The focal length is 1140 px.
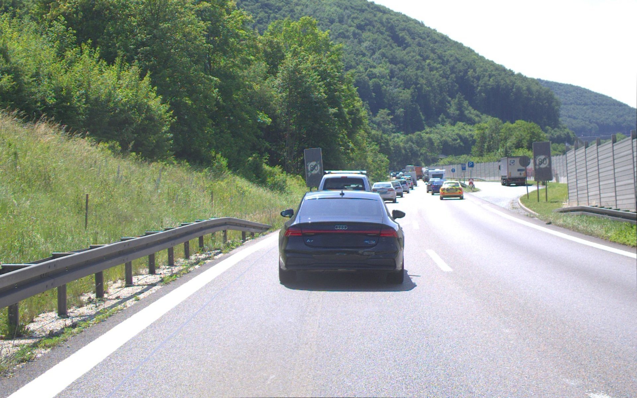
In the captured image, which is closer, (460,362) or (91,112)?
(460,362)

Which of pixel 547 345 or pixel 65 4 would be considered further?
pixel 65 4

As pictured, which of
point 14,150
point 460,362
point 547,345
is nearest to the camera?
point 460,362

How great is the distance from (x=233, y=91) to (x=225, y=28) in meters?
4.46

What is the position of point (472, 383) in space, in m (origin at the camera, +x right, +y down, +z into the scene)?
(1.22, 1.46, 8.84)

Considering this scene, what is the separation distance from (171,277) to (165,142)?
126 feet

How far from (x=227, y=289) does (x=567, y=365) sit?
7.69 m

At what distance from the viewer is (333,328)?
11.9m

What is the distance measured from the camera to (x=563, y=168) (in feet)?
216

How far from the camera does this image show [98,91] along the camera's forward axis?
54.4m

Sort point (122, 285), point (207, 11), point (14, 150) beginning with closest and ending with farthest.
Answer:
1. point (122, 285)
2. point (14, 150)
3. point (207, 11)

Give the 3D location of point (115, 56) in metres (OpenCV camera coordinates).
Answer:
(-11.29, -7.76, 64.04)

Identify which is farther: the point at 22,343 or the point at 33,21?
the point at 33,21

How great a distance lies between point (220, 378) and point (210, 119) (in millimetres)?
56803

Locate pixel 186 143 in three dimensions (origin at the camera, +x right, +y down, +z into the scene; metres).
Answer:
(-7.25, -2.87, 63.58)

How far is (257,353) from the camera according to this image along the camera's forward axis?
10.2 meters

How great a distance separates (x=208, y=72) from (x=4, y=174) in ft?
144

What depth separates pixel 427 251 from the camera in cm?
2562

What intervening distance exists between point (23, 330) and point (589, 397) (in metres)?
5.81

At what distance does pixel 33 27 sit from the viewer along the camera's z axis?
57.0m

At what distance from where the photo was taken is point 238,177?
64.9 m

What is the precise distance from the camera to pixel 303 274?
16.6 metres

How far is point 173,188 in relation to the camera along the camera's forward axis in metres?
42.0
